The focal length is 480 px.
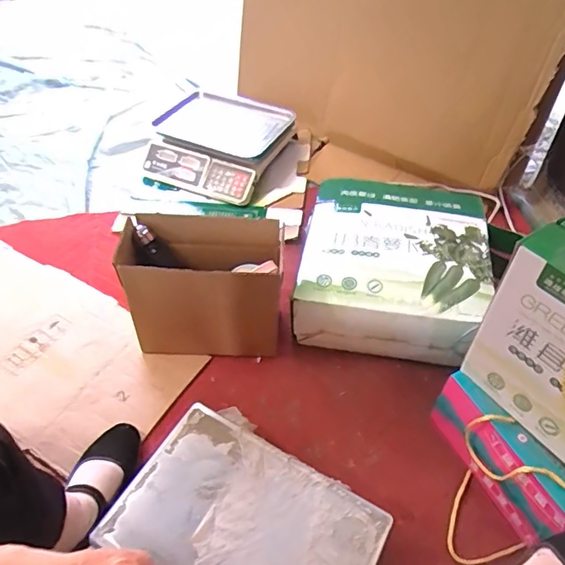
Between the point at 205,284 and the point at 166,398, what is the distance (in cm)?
24.5

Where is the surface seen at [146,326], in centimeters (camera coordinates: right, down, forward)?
(-24.8, 8.1, 88.3)

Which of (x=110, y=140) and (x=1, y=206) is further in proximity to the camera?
(x=110, y=140)

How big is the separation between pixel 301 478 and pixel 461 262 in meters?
0.499

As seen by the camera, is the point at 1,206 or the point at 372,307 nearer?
the point at 372,307

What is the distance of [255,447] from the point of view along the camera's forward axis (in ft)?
2.336

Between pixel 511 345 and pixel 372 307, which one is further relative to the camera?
pixel 372 307

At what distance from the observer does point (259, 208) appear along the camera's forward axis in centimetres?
125.1

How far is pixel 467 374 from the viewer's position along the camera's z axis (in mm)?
747

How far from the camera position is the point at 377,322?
84.6cm

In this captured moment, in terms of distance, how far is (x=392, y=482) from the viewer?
77.9cm

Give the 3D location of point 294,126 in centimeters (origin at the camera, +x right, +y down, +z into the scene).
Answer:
(3.4, -44.8, 138.3)

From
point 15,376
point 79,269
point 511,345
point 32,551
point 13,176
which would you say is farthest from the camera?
point 13,176

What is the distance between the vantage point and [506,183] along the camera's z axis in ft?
4.136

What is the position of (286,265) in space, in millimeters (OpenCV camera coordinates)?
(10, -41, 1128)

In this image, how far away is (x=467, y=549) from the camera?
712 mm

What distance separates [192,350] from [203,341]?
0.120ft

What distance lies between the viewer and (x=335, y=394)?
0.879 meters

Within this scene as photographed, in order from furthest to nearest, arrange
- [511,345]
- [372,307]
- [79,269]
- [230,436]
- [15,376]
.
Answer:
[79,269] → [15,376] → [372,307] → [230,436] → [511,345]

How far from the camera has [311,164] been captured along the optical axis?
138.8 centimetres

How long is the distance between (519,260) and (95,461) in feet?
2.226

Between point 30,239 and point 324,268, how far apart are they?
773 millimetres

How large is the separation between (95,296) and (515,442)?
84.5cm
